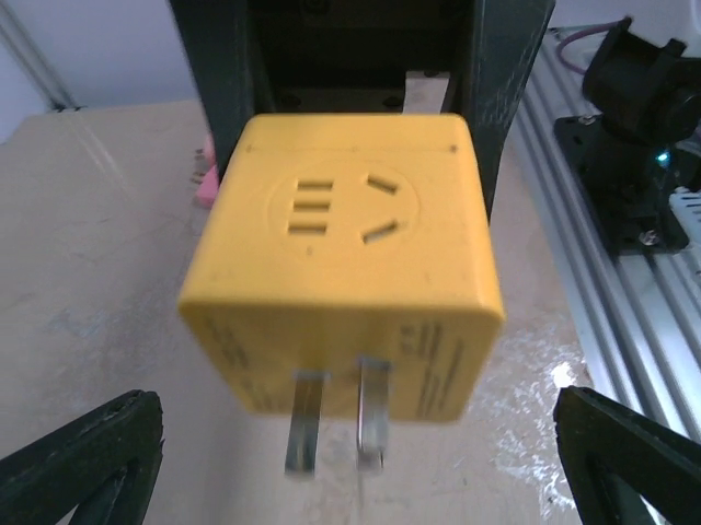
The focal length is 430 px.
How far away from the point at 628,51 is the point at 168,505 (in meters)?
0.489

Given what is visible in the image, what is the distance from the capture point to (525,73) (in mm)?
112

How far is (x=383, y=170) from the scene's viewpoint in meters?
0.094

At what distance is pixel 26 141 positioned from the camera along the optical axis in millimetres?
612

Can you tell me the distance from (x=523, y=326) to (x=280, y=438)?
21.5 centimetres

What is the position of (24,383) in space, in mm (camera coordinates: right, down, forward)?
(-290, 106, 375)

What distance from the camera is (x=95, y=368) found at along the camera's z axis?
0.377 m

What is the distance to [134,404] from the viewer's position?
3.29 inches

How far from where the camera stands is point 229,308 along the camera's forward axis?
0.249ft

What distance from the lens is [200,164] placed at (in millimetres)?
535

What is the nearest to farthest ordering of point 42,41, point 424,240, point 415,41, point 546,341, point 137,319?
point 424,240 → point 415,41 → point 546,341 → point 137,319 → point 42,41

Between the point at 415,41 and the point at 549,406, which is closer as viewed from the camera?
the point at 415,41

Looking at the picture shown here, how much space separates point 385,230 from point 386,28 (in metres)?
0.078

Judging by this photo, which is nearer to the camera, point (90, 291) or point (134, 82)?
point (90, 291)

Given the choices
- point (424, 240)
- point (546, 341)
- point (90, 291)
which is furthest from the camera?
point (90, 291)

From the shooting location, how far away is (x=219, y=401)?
34.5cm

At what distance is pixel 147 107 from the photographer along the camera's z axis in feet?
2.073

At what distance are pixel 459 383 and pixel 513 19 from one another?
0.093 meters

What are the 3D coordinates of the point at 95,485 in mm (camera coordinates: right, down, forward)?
(-43, 37, 71)

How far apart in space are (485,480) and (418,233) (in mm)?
272

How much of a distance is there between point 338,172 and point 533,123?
1.657ft

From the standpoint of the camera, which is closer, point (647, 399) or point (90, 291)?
point (647, 399)

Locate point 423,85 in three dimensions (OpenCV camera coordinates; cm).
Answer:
(9.8, -24.6, 58.8)
